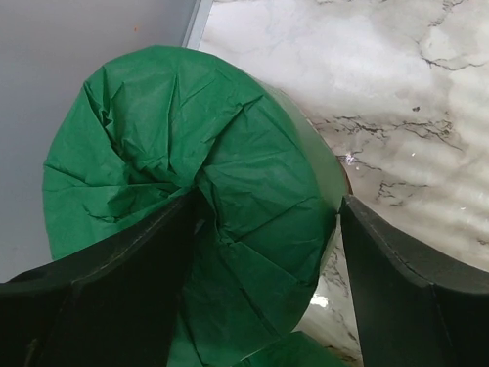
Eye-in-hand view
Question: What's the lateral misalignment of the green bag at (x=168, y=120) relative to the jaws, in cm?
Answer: Left 3.5 cm

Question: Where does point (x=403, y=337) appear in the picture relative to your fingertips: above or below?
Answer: Below

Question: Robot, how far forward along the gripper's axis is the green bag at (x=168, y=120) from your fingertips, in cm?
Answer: 1.8 cm

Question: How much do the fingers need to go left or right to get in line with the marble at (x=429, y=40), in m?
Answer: Right 0.090 m

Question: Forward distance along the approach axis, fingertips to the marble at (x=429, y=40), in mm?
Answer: 109 mm

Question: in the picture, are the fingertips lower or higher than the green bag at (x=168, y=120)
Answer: Lower

